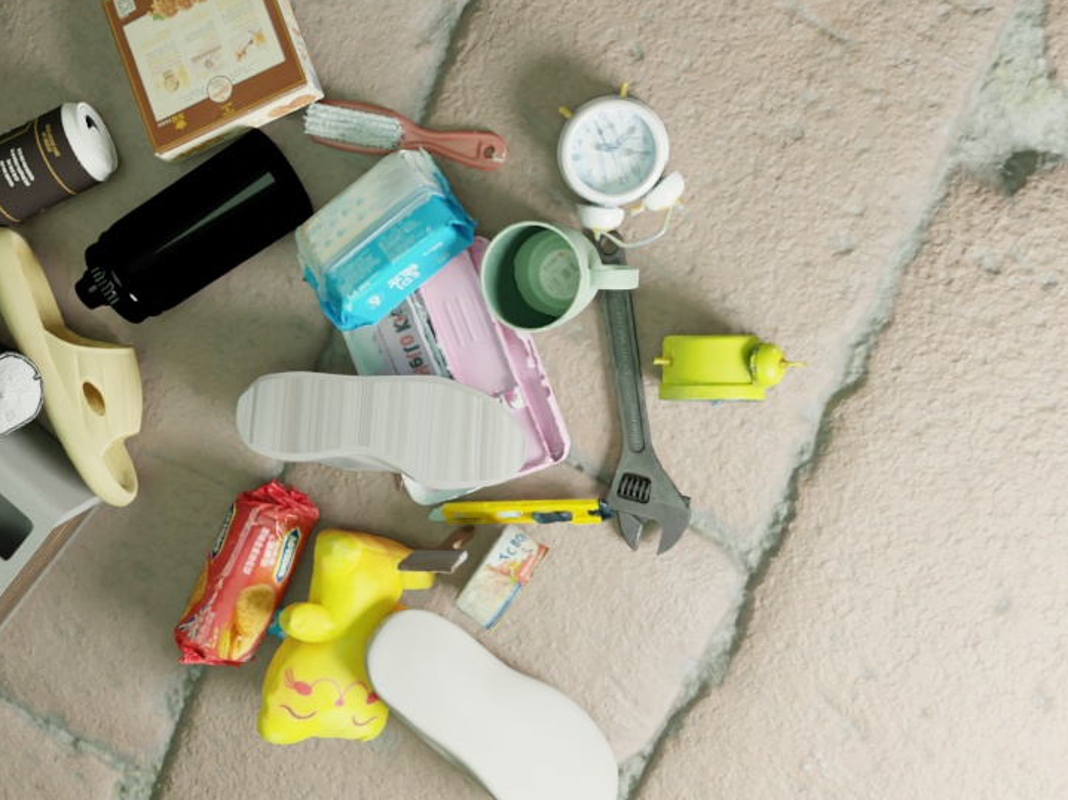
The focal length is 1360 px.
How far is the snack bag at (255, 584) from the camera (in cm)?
117.8
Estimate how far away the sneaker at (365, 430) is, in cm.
112.7
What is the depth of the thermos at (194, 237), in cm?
113.8
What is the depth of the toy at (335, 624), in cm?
116.6
